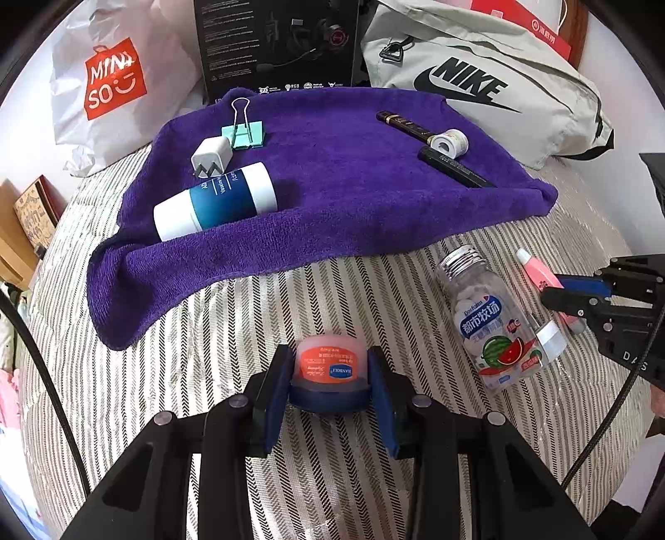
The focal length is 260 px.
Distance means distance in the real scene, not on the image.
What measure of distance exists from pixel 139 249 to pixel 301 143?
6.83 inches

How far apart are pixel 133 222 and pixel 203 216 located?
5.5cm

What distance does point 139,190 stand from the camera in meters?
0.141

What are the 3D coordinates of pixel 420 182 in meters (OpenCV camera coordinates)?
(0.077, -0.089, 0.190)

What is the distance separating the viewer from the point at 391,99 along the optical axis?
0.243m

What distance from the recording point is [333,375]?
0.103 metres

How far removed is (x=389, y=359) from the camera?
12.7cm

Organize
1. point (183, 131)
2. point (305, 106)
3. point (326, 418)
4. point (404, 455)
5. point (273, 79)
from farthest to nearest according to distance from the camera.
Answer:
1. point (273, 79)
2. point (305, 106)
3. point (183, 131)
4. point (326, 418)
5. point (404, 455)

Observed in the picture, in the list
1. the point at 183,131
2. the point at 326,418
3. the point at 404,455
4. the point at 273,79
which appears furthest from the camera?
the point at 273,79

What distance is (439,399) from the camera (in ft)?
0.378

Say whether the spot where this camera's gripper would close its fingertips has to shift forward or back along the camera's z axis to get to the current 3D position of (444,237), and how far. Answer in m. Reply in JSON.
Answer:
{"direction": "forward", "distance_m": 0.034}

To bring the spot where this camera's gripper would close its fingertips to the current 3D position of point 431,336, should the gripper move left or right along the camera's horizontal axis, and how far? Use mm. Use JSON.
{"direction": "right", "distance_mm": 58}

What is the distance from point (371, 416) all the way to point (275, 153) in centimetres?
21.8

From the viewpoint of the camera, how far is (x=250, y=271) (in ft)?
0.468

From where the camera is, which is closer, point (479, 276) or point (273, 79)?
point (479, 276)

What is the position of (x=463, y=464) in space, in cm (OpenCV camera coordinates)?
(7.0, 9.2, 9.6)

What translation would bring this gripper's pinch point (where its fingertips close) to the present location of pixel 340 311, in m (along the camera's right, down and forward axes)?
(0.006, -0.022, 0.009)

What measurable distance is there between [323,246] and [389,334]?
60mm

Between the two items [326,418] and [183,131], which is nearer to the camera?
[326,418]

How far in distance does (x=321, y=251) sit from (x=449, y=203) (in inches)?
3.33

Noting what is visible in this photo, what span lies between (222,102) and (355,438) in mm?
315

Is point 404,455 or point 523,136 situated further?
point 523,136

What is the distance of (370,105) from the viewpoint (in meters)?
0.245

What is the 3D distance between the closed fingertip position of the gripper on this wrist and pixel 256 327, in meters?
0.041

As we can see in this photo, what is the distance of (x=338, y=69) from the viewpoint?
0.264 meters

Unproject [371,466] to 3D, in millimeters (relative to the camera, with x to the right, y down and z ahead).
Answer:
(20, 85, 99)

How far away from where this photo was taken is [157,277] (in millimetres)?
122
